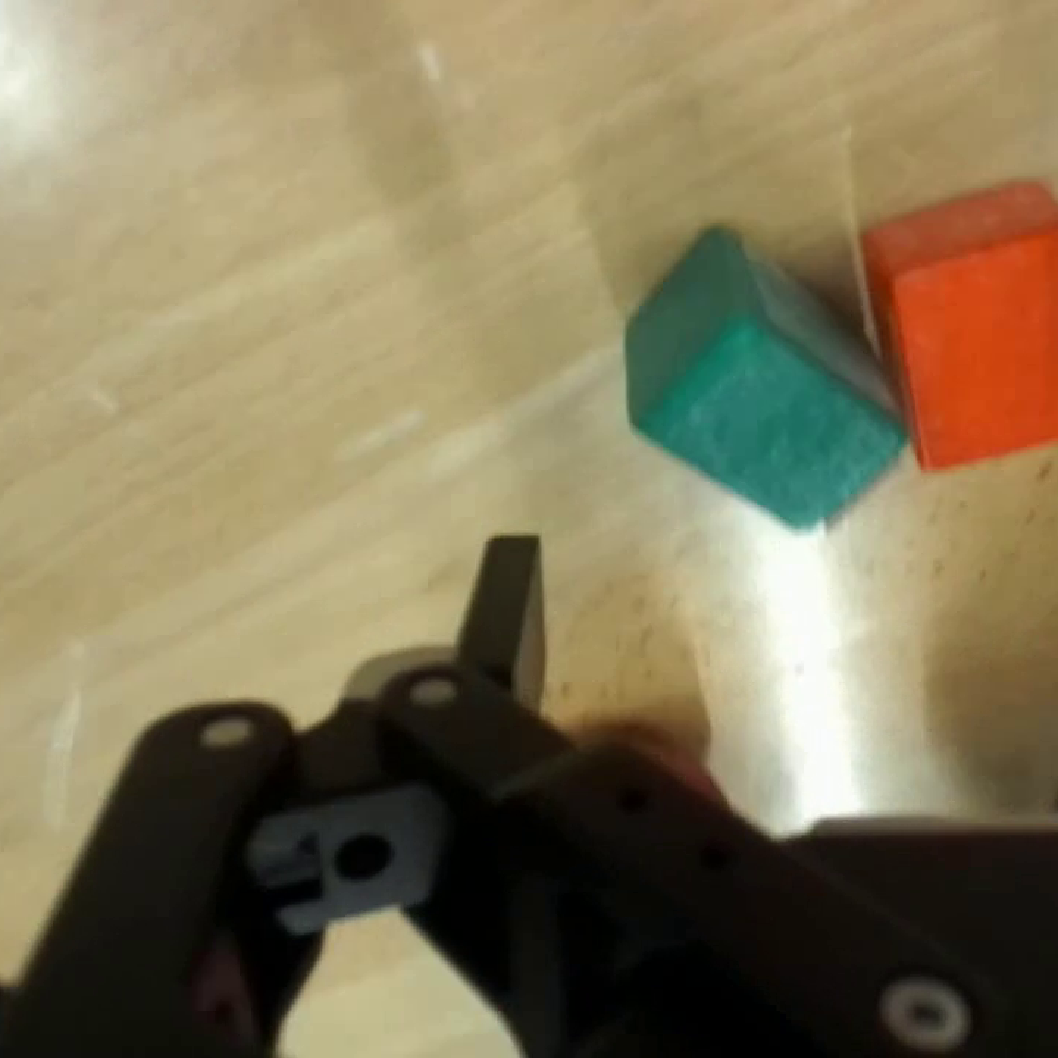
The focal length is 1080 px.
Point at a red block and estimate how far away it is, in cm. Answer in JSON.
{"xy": [991, 331], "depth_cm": 15.4}
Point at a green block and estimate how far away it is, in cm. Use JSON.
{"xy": [766, 388], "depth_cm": 14.3}
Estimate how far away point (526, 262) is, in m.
0.166
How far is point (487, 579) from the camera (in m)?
0.138
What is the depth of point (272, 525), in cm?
19.4
